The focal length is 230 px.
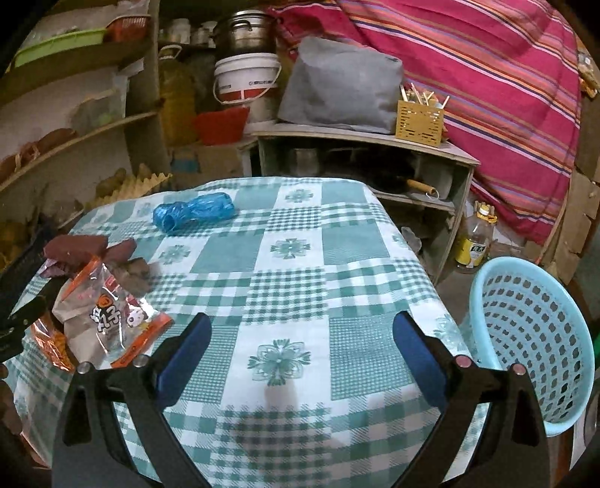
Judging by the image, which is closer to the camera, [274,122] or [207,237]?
[207,237]

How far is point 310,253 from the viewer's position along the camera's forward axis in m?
0.28

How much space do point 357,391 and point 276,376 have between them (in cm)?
6.2

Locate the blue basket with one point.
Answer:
[540,338]

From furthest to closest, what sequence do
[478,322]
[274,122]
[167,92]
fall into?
[274,122], [167,92], [478,322]

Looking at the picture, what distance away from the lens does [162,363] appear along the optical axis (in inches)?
2.53

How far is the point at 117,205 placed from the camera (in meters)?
0.41

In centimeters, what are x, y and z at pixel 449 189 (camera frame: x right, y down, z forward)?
(52.1, -19.9, 67.3)

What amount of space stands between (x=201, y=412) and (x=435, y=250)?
979 millimetres

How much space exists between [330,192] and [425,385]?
378 mm

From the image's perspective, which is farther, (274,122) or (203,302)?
(274,122)

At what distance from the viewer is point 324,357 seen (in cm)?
16.9

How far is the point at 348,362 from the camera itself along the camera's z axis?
6.47 inches

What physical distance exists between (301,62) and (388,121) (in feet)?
1.27

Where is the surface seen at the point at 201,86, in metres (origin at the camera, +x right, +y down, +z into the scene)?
(-0.473, -0.763, 0.829)

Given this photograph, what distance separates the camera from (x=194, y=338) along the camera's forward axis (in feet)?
0.29

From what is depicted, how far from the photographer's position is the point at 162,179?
2.372 feet

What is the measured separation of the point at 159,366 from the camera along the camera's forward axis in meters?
0.06
